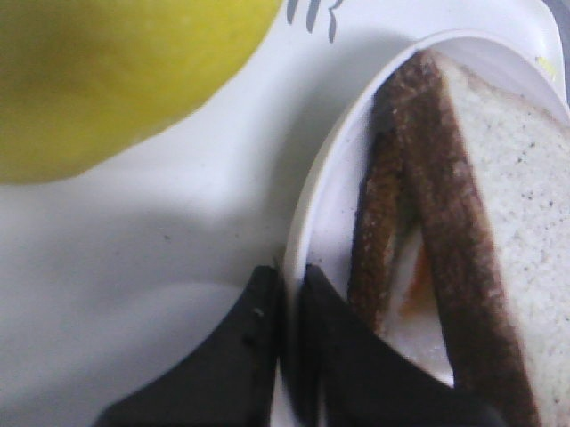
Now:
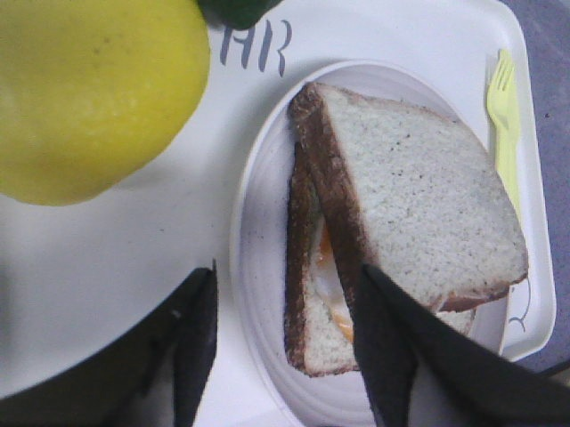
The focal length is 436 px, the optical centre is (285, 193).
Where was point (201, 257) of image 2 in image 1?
[220, 281]
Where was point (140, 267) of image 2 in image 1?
[130, 294]
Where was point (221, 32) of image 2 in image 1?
out of view
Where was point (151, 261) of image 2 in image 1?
[148, 286]
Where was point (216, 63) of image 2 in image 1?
hidden
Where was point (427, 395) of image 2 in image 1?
on the gripper
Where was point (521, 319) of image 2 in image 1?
hidden
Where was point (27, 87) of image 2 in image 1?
out of view
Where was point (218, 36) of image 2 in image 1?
out of view
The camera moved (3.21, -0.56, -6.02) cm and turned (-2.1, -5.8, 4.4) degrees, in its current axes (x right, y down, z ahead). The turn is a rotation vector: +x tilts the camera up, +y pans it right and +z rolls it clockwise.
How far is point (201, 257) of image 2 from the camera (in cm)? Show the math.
In image 1: (220, 281)
Lens distortion: small
Without the rotation = (220, 281) rotated by (2.1, 5.8, -4.4) degrees = (271, 267)
Parallax in x = 271 - 201 = 70 px
Pixels from centre = 271 - 285 = -14 px
Depth = (focal length × move right - pixels from centre × move ahead) / parallax = (436 × 3.21 - (-14) × (-6.02)) / 70 = (1399.56 - 84.28) / 70 = 1315.28 / 70 = 18.8 cm
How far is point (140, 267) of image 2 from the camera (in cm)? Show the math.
In image 1: (130, 294)
Lens distortion: small
Without the rotation = (130, 294) rotated by (2.1, 5.8, -4.4) degrees = (186, 284)
Parallax in x = 186 - 140 = 46 px
Pixels from centre = 186 - 285 = -99 px
Depth = (focal length × move right - pixels from centre × move ahead) / parallax = (436 × 3.21 - (-99) × (-6.02)) / 46 = (1399.56 - 595.98) / 46 = 803.58 / 46 = 17.5 cm
